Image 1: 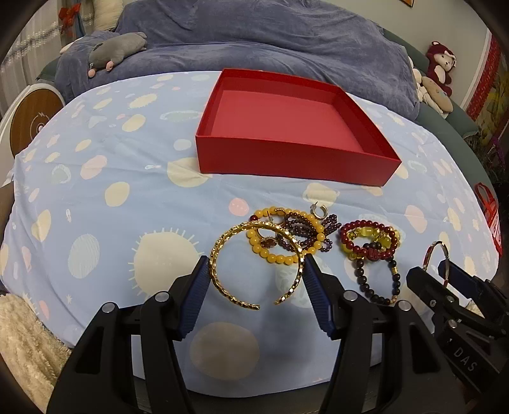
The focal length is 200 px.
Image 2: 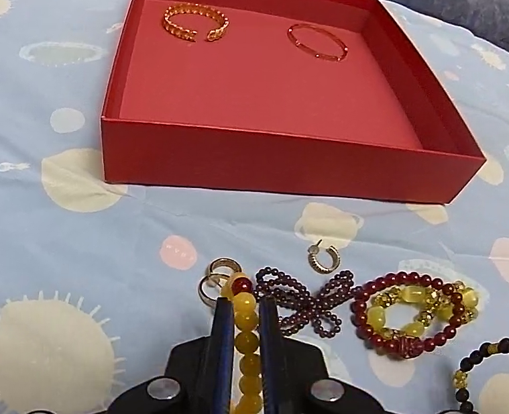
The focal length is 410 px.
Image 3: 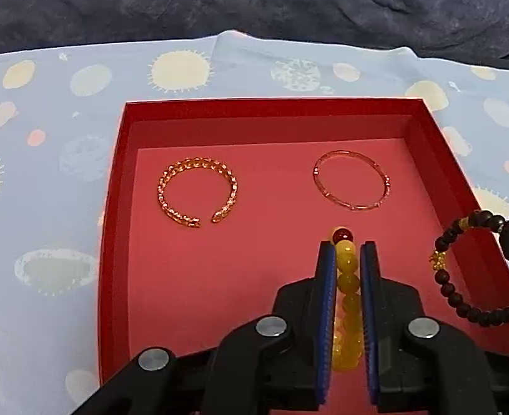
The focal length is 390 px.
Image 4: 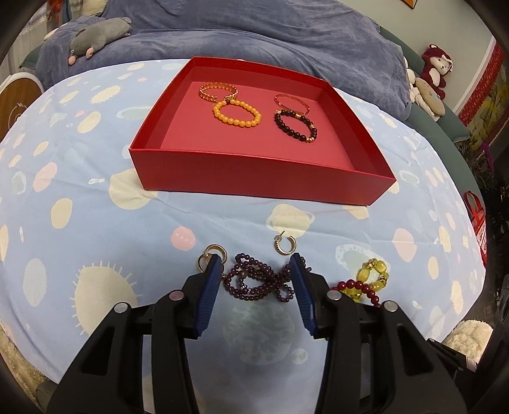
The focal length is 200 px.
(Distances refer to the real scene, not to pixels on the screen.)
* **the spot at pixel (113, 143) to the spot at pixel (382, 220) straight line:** 32.7cm
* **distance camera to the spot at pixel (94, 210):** 13.2cm
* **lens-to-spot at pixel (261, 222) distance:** 16.2cm
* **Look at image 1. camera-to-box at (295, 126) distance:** 27.9cm
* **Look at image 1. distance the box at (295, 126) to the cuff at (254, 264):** 21.9cm
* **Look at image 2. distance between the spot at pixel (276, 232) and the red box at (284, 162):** 3.9cm
